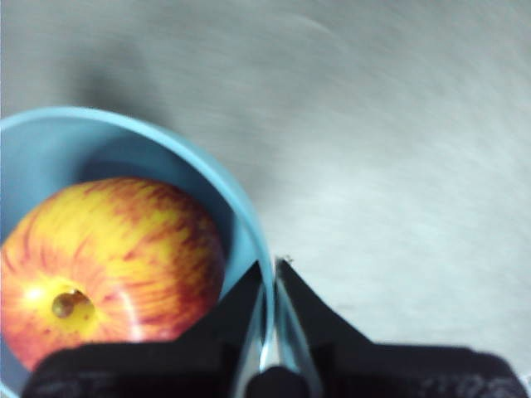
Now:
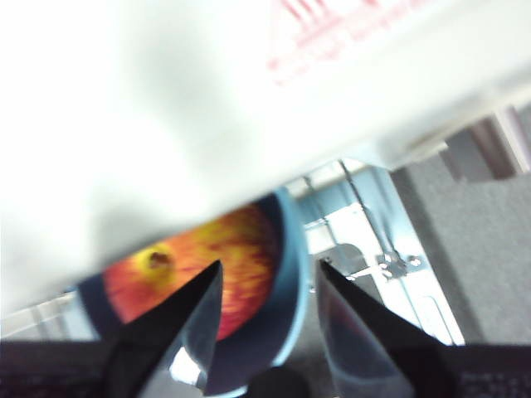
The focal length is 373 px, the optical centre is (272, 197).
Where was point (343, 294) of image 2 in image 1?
on the gripper
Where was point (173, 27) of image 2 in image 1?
out of view
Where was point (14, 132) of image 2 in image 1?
out of view
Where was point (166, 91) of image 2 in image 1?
out of view
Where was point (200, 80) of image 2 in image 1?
out of view
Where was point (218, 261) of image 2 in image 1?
on the gripper
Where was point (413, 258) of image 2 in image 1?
out of view
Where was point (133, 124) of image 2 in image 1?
out of view
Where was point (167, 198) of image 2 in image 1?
out of view
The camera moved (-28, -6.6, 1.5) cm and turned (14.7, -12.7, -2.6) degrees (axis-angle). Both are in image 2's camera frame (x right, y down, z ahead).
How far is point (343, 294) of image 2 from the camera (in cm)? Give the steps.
Same point in image 1: it moves with the camera, so can't triangulate
Estimated depth ≈ 10.3 cm
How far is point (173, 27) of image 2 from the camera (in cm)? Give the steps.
Same point in image 1: out of view, so can't triangulate
Estimated depth ≈ 7.1 cm
